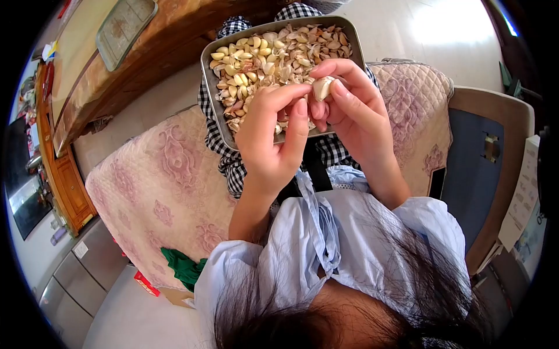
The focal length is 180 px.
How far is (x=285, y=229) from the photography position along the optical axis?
0.721ft

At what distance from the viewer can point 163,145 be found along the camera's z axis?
1.388 feet

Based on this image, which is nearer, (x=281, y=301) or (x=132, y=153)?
(x=281, y=301)

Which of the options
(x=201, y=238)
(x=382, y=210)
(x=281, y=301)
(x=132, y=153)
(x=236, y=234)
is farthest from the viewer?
(x=201, y=238)

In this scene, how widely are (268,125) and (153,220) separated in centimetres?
67.8

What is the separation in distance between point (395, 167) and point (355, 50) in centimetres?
20.3

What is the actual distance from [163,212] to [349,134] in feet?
2.039

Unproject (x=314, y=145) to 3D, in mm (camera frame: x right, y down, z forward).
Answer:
(69, -51, 334)

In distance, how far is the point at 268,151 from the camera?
0.445 feet

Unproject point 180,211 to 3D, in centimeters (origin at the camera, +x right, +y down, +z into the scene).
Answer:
(-32.8, 13.1, 52.2)

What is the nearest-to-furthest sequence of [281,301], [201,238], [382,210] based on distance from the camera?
1. [281,301]
2. [382,210]
3. [201,238]

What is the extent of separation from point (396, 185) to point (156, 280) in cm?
127.3

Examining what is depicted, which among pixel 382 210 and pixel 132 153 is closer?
pixel 382 210

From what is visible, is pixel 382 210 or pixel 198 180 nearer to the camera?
pixel 382 210

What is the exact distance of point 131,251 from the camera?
26.39 inches

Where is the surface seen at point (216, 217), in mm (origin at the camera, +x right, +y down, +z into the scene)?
(-193, 140, 520)

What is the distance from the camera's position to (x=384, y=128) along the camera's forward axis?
0.433 ft

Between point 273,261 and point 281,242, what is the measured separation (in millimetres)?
27

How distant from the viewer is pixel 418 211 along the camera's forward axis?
17.8cm

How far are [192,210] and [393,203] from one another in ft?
1.770

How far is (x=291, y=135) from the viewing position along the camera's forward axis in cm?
14.0

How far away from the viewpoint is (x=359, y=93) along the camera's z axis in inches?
5.54

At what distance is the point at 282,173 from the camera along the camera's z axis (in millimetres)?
159
